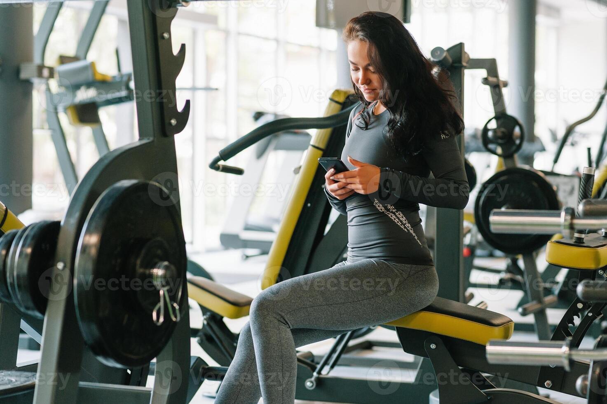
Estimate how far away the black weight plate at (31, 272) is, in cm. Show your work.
Endpoints: (40, 221), (25, 312)
Physical size: about 22.8 cm
Size in the image = sqrt((40 - 25)^2 + (312 - 221)^2) = 92 px
Focal length: about 1250 px
Distance from the camera = focal length * physical size / size in the image = 1250 * 22.8 / 92 = 309.8 cm
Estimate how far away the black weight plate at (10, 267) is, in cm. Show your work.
Endpoints: (17, 229), (17, 307)
Physical size: about 19.3 cm
Size in the image = 307 - 229 = 78 px
Distance from the camera = focal length * physical size / size in the image = 1250 * 19.3 / 78 = 309.3 cm
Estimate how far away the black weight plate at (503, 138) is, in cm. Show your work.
Endpoints: (503, 112), (503, 158)
Physical size: about 18.7 cm
Size in the image = 158 - 112 = 46 px
Distance from the camera = focal length * physical size / size in the image = 1250 * 18.7 / 46 = 508.2 cm
